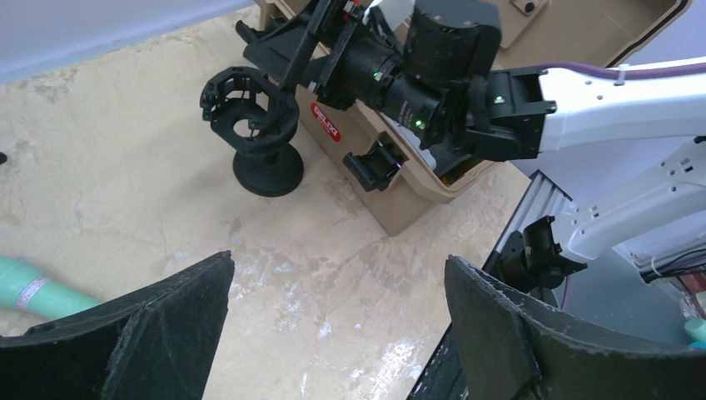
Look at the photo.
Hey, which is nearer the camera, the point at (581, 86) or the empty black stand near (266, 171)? The point at (581, 86)
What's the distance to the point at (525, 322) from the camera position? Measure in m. About 0.080 metres
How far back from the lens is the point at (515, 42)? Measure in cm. About 56.1 centimetres
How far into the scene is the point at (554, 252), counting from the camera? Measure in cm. About 48.5 centimetres
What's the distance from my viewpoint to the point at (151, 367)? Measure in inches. About 3.4 inches
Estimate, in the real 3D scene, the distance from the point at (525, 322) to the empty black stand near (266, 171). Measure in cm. About 50.9 centimetres
